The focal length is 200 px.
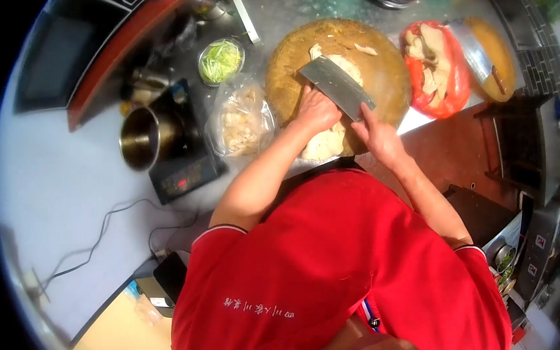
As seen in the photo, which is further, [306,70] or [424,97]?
[424,97]

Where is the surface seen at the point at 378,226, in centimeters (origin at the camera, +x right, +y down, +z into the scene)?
(12.8, 6.9, 24.0)

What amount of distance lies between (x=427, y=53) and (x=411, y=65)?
8.9cm

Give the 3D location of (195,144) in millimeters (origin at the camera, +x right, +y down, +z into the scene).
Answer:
(-270, -95, 604)

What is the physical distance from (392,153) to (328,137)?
167 millimetres

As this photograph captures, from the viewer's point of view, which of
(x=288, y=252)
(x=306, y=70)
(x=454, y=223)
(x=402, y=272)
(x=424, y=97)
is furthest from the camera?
(x=424, y=97)

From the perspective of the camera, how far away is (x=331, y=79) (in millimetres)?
439

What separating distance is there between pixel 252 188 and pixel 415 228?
0.28 meters

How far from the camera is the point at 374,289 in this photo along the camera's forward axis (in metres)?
0.16

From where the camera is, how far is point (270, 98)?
500mm

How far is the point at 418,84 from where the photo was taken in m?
0.48

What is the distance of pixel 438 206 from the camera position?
31.3 cm

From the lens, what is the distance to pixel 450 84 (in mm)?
428

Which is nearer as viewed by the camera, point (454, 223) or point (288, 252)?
point (288, 252)

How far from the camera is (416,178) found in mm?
345

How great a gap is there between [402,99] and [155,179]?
0.85m

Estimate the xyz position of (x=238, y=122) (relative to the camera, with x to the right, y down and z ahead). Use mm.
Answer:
(-126, -155, 586)

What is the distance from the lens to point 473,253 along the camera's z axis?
0.680 feet

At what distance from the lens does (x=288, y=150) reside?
1.365ft

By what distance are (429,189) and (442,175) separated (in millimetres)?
1437

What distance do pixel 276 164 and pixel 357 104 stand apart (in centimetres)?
24.0

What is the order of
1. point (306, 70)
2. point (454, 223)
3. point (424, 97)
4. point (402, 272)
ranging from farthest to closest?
point (424, 97)
point (306, 70)
point (454, 223)
point (402, 272)

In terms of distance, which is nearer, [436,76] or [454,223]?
[454,223]
